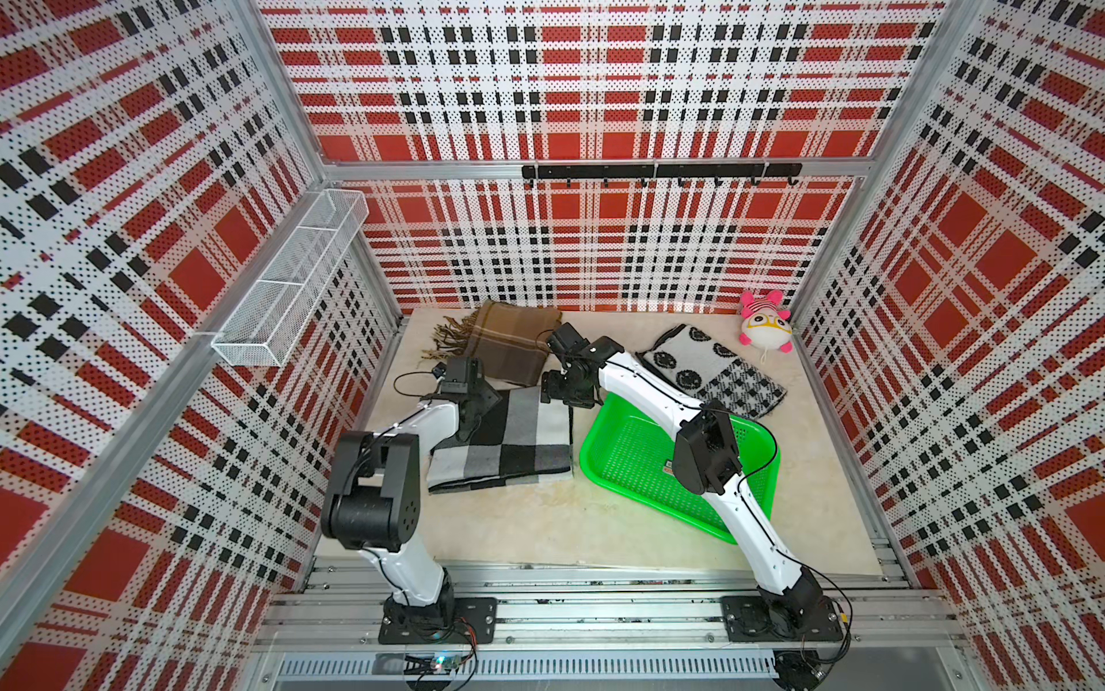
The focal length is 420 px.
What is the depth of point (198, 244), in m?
0.63
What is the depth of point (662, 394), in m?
0.66
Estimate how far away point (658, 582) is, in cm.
81.8
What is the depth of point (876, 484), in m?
0.94
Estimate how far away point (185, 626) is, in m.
0.61
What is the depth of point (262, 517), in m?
0.76
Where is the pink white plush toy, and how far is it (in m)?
(766, 325), 1.110 m
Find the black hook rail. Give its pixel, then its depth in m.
(606, 173), 0.899 m
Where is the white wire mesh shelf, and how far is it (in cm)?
(263, 330), 69.5 cm
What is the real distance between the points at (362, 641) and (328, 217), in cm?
82.9
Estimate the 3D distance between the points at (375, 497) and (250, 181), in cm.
62.7
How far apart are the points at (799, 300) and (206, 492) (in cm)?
137.1
